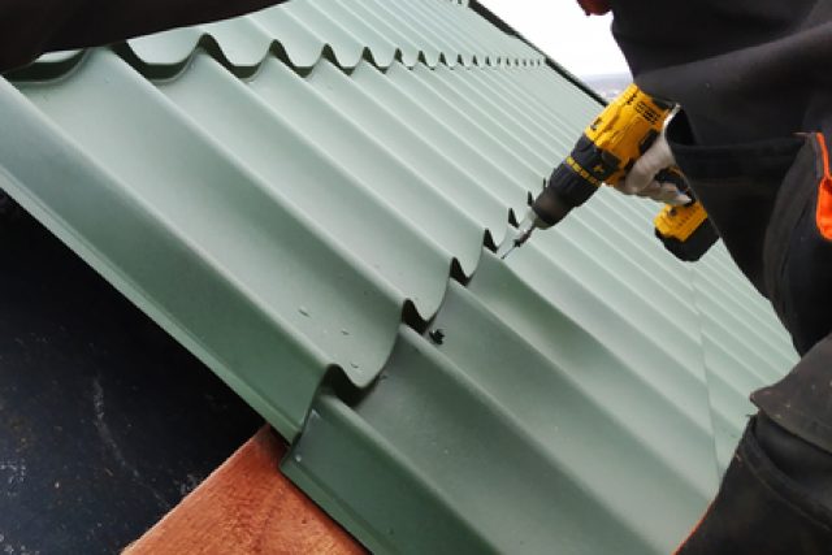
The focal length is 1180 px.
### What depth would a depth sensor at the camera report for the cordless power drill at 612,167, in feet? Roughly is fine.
4 ft

